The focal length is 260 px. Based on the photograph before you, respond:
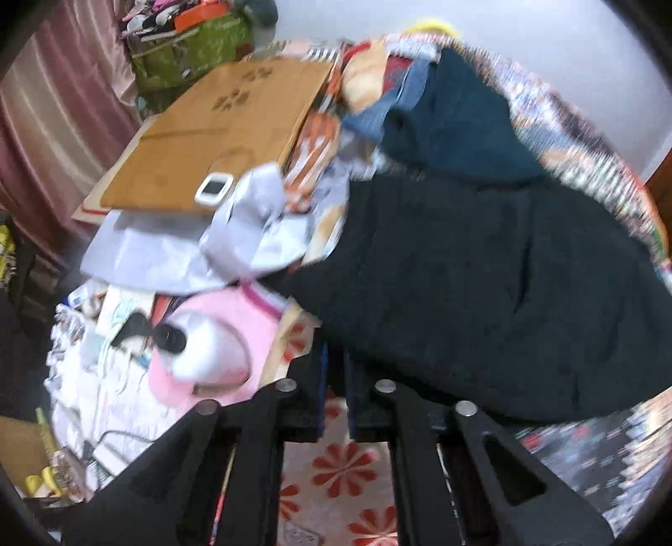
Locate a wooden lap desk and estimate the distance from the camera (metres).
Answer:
[219, 126], 0.347 metres

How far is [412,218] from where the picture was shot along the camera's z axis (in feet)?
0.655

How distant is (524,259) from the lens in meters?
0.165

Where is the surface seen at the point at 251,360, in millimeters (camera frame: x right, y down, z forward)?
(-94, 98, 262)

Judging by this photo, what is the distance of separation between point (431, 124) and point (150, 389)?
527 mm

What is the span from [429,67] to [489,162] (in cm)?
24.1

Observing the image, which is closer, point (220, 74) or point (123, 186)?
point (123, 186)

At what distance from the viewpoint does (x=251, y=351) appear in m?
0.266

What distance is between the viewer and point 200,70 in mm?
814

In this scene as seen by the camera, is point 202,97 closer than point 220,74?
Yes

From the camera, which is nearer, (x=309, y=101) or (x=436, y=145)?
(x=436, y=145)

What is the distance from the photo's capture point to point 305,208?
0.348 meters

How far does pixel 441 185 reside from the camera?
0.218 metres

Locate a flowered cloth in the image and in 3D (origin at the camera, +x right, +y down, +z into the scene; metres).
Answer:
[336, 466], at (0.000, 0.123, 0.128)

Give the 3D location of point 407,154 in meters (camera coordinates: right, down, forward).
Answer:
(0.082, -0.135, 0.272)

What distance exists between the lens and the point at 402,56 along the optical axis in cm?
39.7

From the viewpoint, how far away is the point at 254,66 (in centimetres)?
46.8

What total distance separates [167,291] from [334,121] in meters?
0.422

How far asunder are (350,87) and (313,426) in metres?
0.527
